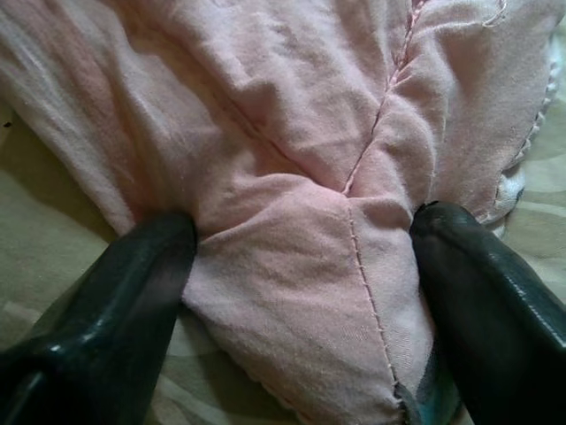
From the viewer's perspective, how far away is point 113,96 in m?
0.09

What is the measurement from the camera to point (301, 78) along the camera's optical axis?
0.09 m

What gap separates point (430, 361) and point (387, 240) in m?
0.03

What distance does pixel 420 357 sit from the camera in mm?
77

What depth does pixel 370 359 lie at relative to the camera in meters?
0.07

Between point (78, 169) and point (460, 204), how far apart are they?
10.2 cm

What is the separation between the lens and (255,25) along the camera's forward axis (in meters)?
0.09

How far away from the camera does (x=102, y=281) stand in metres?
0.06

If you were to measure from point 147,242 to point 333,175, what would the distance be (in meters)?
0.05

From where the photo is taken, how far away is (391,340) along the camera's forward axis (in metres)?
0.07

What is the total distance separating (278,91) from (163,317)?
60 mm

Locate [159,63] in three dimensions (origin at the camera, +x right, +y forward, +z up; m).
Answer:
(-0.031, 0.090, 0.037)

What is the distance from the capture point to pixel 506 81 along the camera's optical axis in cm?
9.9

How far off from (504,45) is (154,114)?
3.86 inches

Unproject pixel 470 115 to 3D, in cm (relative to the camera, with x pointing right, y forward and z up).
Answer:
(5.4, 9.8, 2.6)

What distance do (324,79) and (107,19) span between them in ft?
0.19

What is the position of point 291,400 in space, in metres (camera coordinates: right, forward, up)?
(0.002, 0.073, -0.040)

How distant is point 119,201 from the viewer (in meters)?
0.09
